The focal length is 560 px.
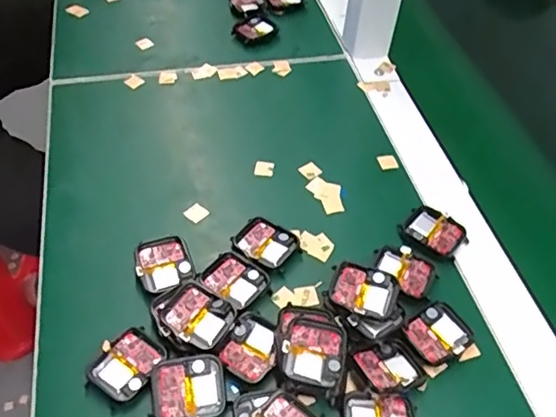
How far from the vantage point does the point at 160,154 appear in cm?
48.4

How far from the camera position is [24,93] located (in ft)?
3.219

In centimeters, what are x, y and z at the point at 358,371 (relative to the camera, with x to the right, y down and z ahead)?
(5.1, 10.3, 35.3)

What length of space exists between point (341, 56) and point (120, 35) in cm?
26.0

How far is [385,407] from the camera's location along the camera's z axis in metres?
0.336

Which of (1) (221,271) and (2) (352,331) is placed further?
(1) (221,271)

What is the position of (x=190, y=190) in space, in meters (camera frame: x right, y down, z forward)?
(-0.071, -0.015, 0.457)

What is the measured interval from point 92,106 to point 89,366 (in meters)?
0.264

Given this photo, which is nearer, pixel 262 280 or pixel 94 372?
pixel 94 372

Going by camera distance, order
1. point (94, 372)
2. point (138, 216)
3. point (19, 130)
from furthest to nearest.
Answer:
point (19, 130) → point (138, 216) → point (94, 372)

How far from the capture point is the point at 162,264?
1.305 feet

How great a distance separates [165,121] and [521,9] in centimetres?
118.1

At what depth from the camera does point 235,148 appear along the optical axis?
1.605ft

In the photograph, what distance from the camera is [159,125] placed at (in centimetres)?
50.3

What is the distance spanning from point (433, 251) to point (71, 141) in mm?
322

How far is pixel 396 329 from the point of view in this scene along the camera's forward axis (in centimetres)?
36.1

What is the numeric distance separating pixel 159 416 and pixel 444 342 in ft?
0.615

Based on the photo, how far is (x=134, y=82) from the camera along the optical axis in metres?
0.544

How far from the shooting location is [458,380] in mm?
358

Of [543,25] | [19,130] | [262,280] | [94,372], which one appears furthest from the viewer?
[543,25]

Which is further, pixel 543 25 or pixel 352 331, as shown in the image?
pixel 543 25

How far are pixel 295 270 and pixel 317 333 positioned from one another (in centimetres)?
6.9

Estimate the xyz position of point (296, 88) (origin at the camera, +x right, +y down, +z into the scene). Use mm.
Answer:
(18, -120, 555)
